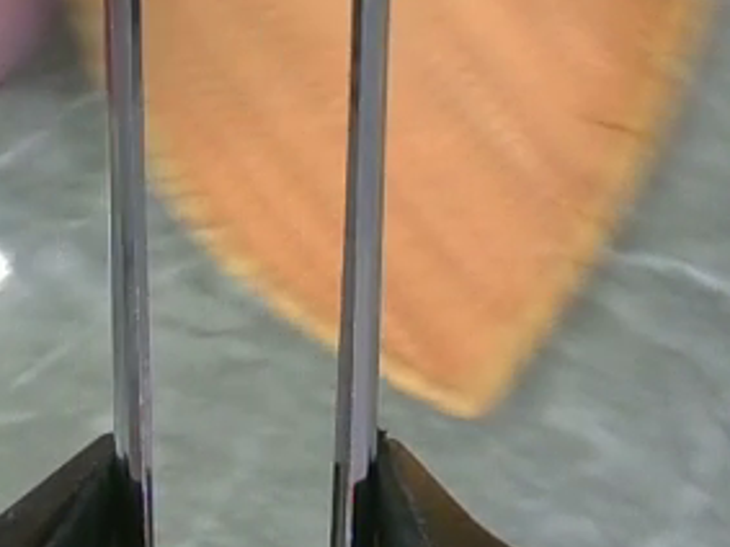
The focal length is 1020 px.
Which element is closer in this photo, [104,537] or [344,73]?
[104,537]

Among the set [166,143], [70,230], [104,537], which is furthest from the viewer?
[70,230]

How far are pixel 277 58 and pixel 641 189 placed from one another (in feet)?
0.491

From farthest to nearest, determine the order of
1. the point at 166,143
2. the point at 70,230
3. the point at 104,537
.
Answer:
the point at 70,230 > the point at 166,143 > the point at 104,537

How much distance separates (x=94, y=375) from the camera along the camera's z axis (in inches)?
15.84

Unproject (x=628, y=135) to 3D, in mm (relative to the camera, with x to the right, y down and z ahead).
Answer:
(92, -48, 370)

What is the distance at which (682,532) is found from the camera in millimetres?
424

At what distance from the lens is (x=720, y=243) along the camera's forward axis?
1.349ft

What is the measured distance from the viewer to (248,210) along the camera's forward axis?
38.2 centimetres

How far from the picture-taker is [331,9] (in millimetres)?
384

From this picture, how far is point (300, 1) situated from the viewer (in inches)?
14.99

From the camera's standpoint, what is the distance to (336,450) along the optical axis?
1.337 feet

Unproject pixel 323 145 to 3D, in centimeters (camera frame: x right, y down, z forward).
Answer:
(-1.6, -4.8, 39.0)

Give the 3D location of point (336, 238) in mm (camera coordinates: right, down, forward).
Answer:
(-11, -13, 389)

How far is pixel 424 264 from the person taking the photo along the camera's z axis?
38.8 centimetres

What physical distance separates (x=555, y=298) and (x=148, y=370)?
160mm

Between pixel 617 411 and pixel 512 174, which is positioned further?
pixel 617 411

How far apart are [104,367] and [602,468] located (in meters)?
0.206

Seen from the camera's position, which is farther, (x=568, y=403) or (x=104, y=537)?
(x=568, y=403)

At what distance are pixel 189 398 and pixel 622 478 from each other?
180 mm

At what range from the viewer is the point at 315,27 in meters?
0.384

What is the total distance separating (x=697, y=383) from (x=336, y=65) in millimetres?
191

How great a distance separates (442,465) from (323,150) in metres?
0.136
